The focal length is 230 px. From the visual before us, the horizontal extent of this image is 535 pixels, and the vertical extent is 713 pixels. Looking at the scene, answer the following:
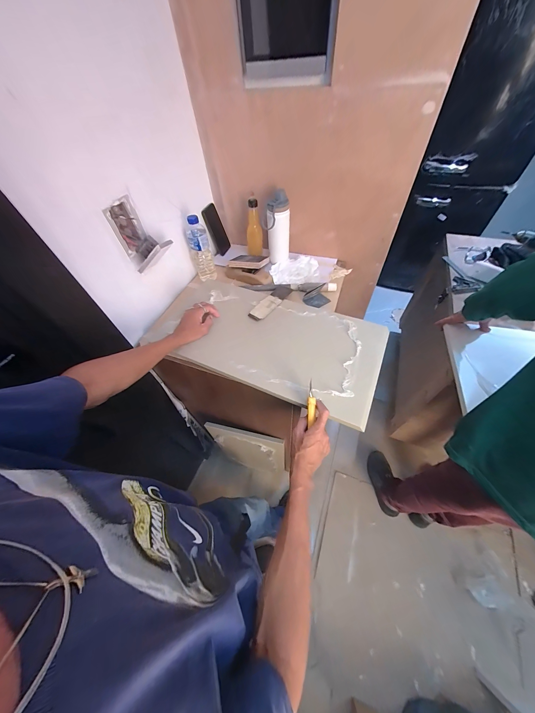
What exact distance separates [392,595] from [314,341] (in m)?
1.207

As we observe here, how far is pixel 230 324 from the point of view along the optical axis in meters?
0.701

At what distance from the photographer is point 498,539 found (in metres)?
1.044

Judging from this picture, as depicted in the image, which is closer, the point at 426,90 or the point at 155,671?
the point at 155,671

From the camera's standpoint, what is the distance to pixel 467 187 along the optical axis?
161.3 centimetres

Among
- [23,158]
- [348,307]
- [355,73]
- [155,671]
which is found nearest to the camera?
[155,671]

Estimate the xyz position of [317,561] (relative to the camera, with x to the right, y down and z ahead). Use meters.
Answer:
(0.234, 0.950, 1.088)

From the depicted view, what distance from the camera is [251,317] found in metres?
0.703

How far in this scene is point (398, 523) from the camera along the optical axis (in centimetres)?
118.0

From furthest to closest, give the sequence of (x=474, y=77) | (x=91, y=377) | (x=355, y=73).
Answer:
1. (x=474, y=77)
2. (x=355, y=73)
3. (x=91, y=377)

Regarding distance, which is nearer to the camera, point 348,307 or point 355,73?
point 355,73

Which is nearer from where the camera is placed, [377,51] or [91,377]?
[91,377]

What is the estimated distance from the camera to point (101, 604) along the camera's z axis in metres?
0.158

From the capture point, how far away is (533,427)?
19.36 inches

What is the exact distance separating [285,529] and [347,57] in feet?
3.304

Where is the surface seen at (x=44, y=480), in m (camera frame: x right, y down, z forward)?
(-0.196, 0.109, 0.207)

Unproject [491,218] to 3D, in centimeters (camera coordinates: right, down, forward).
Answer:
(155.2, -95.6, 162.5)

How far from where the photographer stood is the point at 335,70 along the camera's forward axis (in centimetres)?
57.0

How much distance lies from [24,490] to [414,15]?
0.957m

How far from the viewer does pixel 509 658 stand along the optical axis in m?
0.883

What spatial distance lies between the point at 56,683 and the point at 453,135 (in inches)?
95.10

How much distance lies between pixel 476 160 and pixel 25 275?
2.368m

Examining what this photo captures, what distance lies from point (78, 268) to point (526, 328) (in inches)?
57.05
